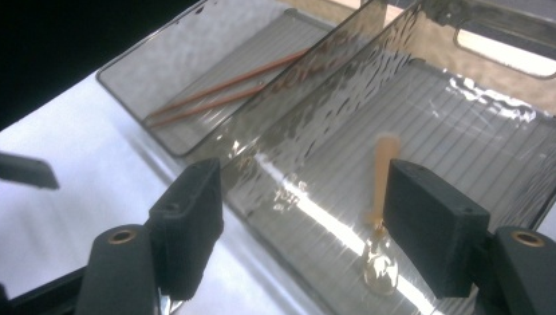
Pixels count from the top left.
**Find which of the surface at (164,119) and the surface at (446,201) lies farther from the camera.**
surface at (164,119)

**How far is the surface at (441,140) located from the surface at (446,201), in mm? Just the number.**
220

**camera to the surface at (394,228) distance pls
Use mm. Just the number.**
92

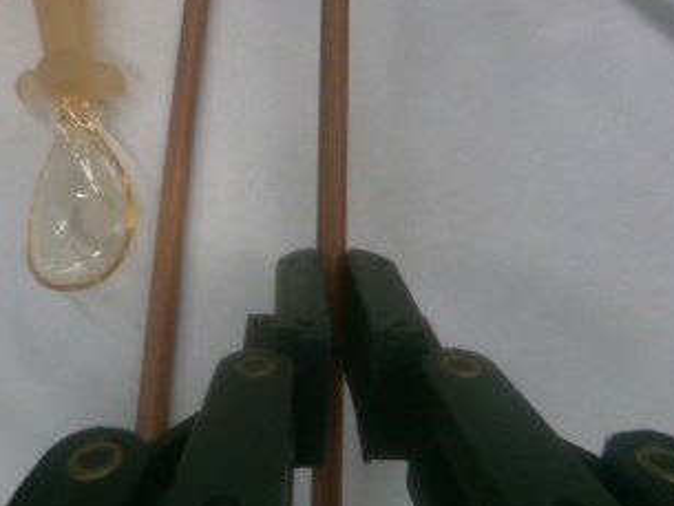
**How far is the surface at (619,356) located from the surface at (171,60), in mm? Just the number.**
144

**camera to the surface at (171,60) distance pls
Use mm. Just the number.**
127

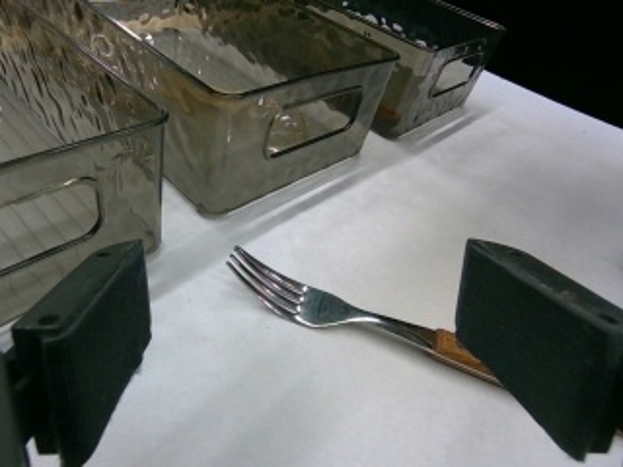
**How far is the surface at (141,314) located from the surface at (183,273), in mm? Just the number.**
118

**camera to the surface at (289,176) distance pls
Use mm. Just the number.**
269

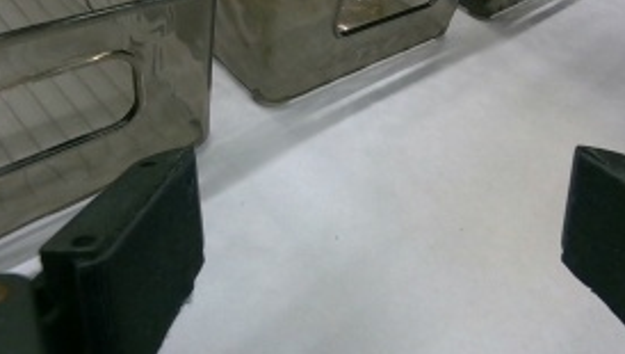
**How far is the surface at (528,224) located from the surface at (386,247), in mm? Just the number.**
69

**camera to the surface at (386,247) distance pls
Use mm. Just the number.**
196

